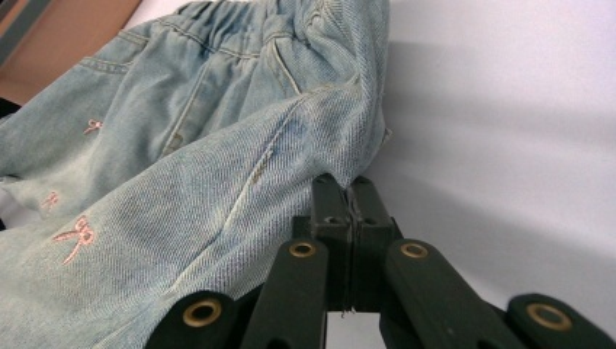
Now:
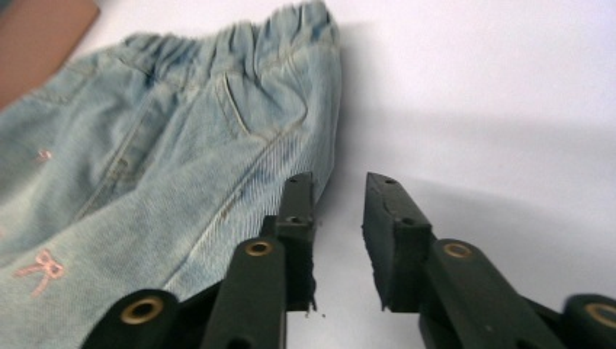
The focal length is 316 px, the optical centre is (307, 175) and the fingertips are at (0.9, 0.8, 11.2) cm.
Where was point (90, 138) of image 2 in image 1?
[149, 112]
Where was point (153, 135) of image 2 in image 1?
[208, 110]
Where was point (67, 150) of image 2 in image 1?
[124, 122]
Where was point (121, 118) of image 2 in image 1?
[177, 92]
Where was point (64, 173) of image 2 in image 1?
[124, 146]
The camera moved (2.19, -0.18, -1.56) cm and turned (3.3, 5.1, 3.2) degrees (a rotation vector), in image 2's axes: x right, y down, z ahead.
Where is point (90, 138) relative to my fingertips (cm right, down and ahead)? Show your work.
Same point in image 1: (149, 112)
Lens distortion: small, but the parallax is too slight for a reliable depth
Depth by eye ≈ 23.1 cm
Right of the camera = (x − centre x) × depth / focal length = (90 − 307) × 23.1 / 316 = -15.9 cm
Down from the camera = (y − centre y) × depth / focal length = (138 − 175) × 23.1 / 316 = -2.7 cm
From the fingertips = (right, down, depth) − fingertips = (-15.9, -2.7, 23.1) − (0.9, 0.8, 11.2) = (-16.8, -3.5, 11.9) cm
Would closing now pinch that exact spot? no
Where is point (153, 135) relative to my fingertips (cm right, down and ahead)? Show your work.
Same point in image 1: (208, 110)
Lens distortion: small
With the camera's turn undone = (208, 110) rotated by (-3.3, -5.1, -3.2) degrees = (174, 133)
Disparity in x = 174 − 153 = 21 px
Pixels from centre = 174 − 307 = -133 px
Depth = (focal length × move right − pixels from centre × move ahead) / disparity = (316 × 2.19 − (-133) × (-1.56)) / 21 = (692.04 − 207.48) / 21 = 484.56 / 21 = 23.1 cm
Right of the camera = (x − centre x) × depth / focal length = (153 − 307) × 23.1 / 316 = -11.3 cm
Down from the camera = (y − centre y) × depth / focal length = (135 − 175) × 23.1 / 316 = -2.9 cm
From the fingertips = (right, down, depth) − fingertips = (-11.3, -2.9, 23.1) − (0.9, 0.8, 11.2) = (-12.2, -3.7, 11.9) cm
Would closing now pinch that exact spot? no
